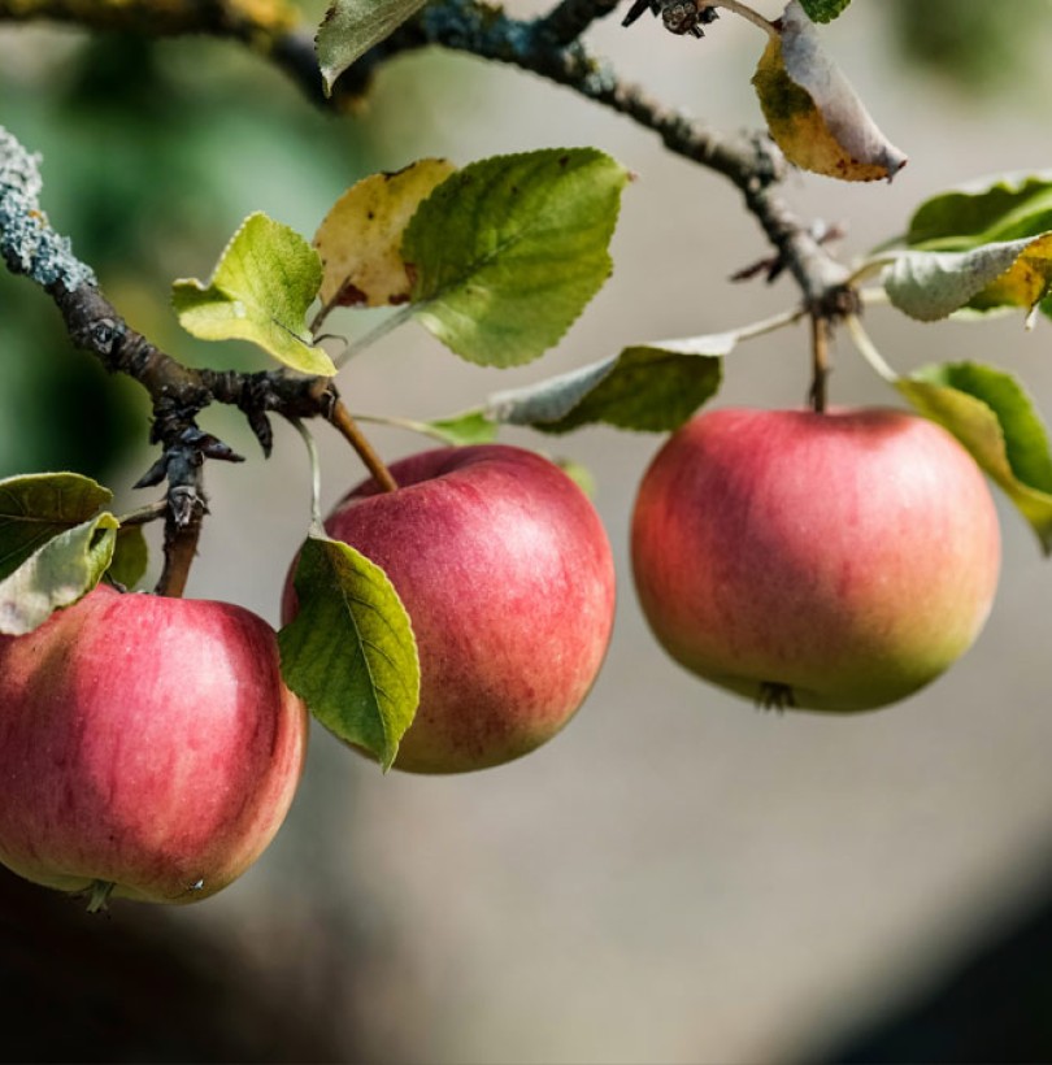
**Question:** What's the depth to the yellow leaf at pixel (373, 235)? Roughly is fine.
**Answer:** approximately 0.42 meters

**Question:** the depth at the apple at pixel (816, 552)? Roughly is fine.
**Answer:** approximately 0.44 meters

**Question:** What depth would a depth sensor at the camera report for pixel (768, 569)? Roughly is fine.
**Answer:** approximately 0.44 meters

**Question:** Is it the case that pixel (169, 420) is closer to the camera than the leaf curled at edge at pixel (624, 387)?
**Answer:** yes

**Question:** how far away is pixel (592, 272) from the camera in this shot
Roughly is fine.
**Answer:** approximately 0.41 meters

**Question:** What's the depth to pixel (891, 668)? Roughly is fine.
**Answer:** approximately 0.45 meters

